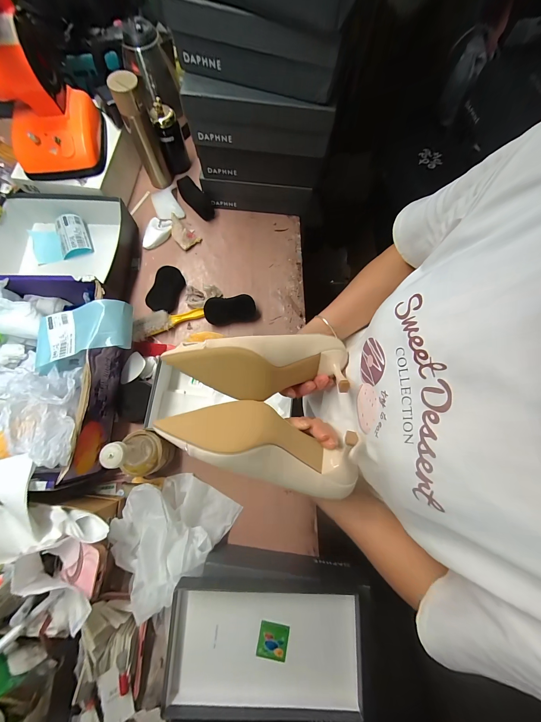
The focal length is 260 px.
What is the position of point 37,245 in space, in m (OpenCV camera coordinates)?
(-0.630, -0.314, 0.711)

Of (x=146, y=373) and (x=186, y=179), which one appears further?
(x=186, y=179)

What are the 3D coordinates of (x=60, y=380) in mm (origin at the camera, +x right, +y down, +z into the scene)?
(-403, 38, 505)

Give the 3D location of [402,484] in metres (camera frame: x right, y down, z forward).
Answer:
(0.126, 0.117, 0.251)

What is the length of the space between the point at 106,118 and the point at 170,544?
3.345 ft

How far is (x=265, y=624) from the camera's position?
0.446 metres

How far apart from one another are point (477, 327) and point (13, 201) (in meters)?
0.990

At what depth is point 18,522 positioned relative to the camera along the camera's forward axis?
41.9 cm

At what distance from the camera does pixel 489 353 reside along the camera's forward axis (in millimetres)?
195

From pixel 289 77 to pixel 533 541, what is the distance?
700mm

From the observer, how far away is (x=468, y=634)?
0.212 m

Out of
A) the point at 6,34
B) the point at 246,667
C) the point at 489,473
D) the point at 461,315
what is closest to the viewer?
the point at 489,473

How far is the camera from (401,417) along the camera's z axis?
9.97 inches

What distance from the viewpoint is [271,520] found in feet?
1.910

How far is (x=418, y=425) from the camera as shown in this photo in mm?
237

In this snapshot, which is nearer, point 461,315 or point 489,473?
point 489,473

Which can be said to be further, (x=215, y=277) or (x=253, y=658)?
(x=215, y=277)

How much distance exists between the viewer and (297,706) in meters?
0.403

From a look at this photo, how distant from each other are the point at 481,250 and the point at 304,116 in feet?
1.635

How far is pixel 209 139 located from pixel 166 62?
0.316 metres

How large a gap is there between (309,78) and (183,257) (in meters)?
0.455

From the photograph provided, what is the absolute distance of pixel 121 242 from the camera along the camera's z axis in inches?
26.20

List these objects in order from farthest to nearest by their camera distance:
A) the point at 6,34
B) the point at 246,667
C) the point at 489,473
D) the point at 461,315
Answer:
the point at 6,34 > the point at 246,667 > the point at 461,315 > the point at 489,473
